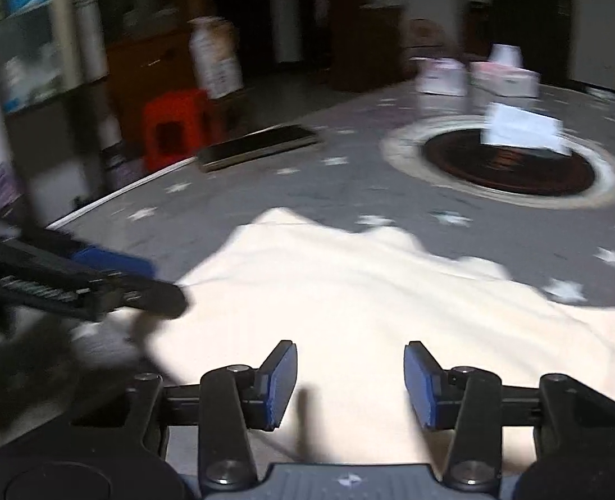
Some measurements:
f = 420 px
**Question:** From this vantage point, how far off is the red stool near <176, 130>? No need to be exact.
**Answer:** 1.9 m

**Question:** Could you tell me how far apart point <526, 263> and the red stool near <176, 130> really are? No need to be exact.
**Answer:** 1.9 m

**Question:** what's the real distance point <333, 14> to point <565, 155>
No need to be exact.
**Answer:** 3.7 m

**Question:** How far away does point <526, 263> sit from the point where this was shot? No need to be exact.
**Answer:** 0.3 m

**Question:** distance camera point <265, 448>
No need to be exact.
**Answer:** 0.2 m

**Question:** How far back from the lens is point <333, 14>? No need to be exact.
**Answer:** 3.5 m

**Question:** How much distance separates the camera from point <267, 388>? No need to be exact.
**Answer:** 0.1 m

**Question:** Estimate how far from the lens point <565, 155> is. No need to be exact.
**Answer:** 0.5 m

